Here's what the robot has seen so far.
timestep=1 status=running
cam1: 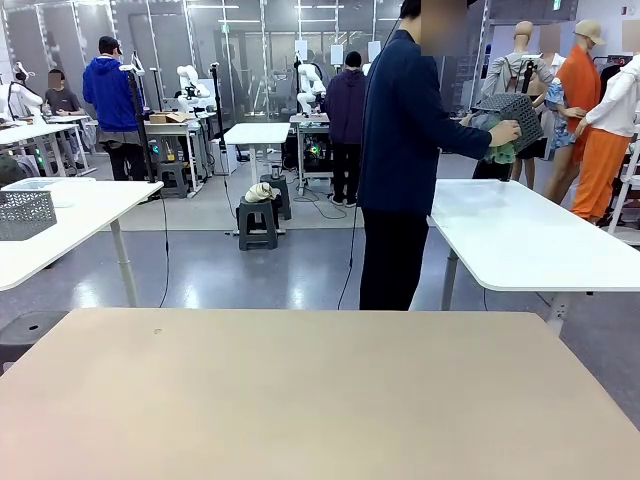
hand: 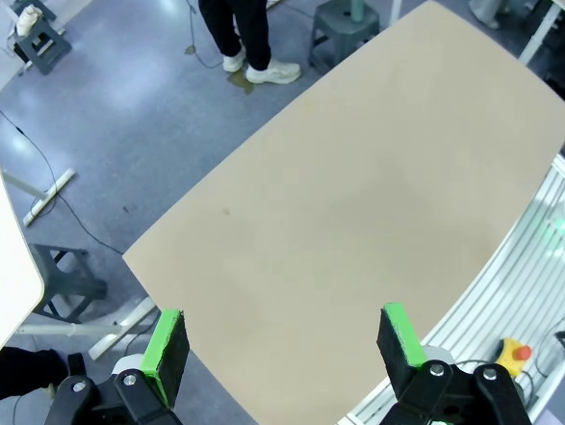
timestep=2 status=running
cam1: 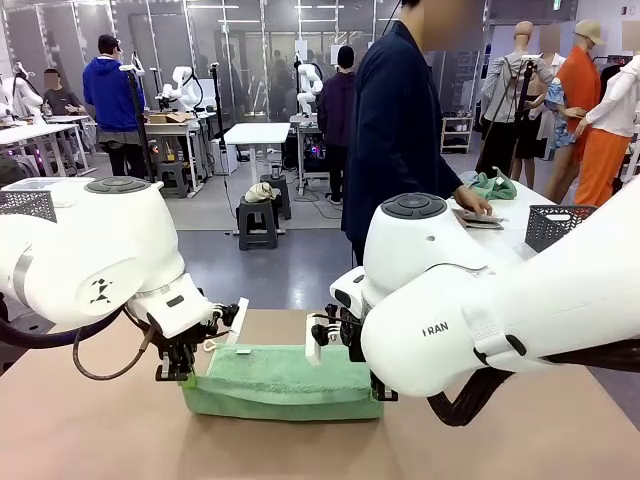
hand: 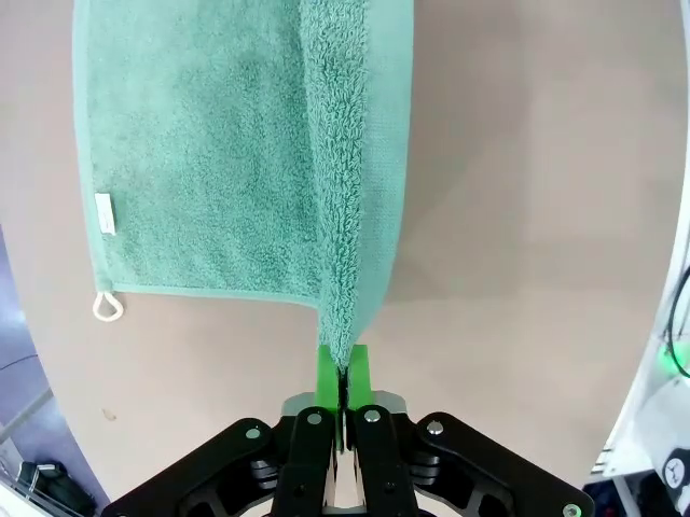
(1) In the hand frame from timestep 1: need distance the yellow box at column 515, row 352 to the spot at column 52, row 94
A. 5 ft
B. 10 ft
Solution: B.
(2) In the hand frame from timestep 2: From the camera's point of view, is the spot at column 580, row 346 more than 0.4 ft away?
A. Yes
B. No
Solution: A.
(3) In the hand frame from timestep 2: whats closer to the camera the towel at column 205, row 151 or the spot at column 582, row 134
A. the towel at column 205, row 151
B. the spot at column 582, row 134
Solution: B.
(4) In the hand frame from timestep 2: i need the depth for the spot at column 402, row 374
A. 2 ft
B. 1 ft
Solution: B.
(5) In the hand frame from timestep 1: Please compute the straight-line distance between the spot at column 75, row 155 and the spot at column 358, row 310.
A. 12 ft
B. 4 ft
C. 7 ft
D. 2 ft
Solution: C.
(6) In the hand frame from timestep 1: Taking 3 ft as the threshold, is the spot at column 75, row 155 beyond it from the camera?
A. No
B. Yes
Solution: B.
